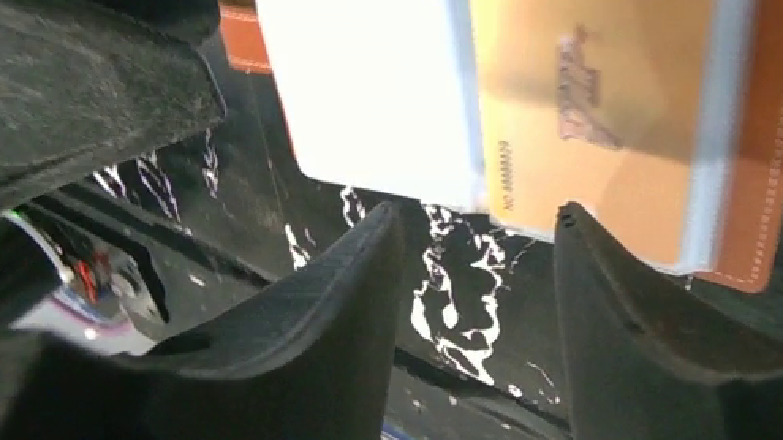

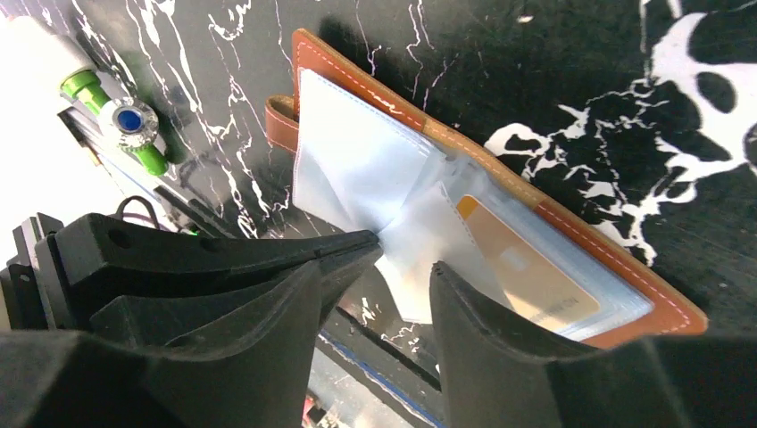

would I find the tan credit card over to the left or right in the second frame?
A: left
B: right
B: right
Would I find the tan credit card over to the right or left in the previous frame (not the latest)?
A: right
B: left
A: right
